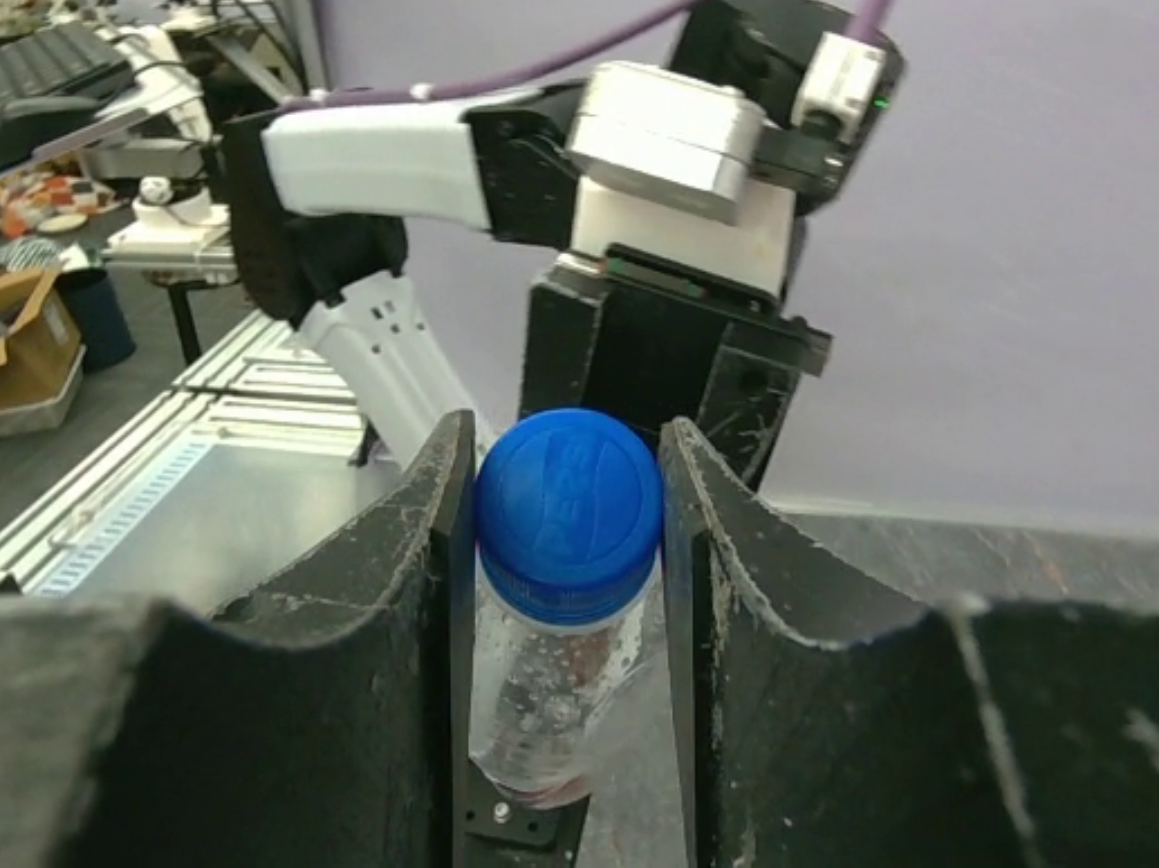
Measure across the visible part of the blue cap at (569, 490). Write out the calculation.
True size ~ 3.2 cm
Edges: (569, 409), (569, 624)
Size in the image = 624 - 409 = 215 px
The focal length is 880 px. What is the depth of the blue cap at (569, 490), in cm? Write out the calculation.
Depth = focal length * true size / size in the image = 880 * 3.2 / 215 = 13.1 cm
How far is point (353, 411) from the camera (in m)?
0.956
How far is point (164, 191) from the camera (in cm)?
130.5
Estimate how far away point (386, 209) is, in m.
0.437
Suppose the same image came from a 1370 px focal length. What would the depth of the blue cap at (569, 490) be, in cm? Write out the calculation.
Depth = focal length * true size / size in the image = 1370 * 3.2 / 215 = 20.4 cm
